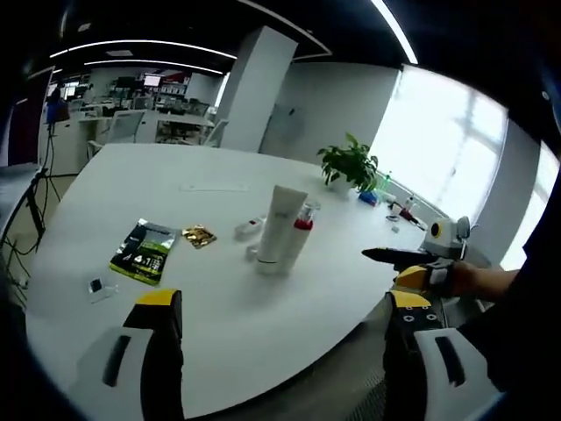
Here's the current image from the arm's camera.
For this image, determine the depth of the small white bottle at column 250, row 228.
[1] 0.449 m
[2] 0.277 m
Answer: 1
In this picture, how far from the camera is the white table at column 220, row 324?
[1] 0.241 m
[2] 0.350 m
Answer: 1
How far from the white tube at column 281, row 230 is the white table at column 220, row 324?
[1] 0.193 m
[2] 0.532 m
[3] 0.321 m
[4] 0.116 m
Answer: 1
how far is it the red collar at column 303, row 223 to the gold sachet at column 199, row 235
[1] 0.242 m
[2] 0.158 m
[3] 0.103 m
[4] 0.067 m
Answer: 1
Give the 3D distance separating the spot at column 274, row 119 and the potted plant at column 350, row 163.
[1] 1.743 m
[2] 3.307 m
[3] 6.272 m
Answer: 2
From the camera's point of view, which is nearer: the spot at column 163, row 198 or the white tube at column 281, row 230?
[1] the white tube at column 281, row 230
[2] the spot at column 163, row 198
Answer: 1
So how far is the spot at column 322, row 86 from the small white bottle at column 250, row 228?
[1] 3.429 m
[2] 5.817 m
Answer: 1
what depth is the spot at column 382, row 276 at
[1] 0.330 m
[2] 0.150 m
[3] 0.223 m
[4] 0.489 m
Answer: 4
